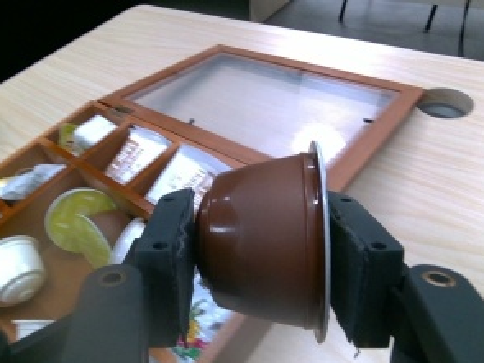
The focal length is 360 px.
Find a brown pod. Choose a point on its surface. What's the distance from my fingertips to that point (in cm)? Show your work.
Where the fingertips would meet: pixel (252, 217), depth ~ 11.2 cm
Brown pod: pixel (263, 242), depth ~ 8.4 cm
Forward = object depth - fingertip depth = 8.4 - 11.2 = -2.8 cm
Right of the fingertips ~ 0.0 cm
Down from the fingertips ~ 0.4 cm
Straight-line distance = sqrt(forward**2 + right**2 + down**2) = sqrt((-2.8)**2 + 0.0**2 + 0.4**2) = 2.8 cm
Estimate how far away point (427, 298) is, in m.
0.062
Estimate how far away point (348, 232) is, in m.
0.079
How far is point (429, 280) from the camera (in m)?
0.067
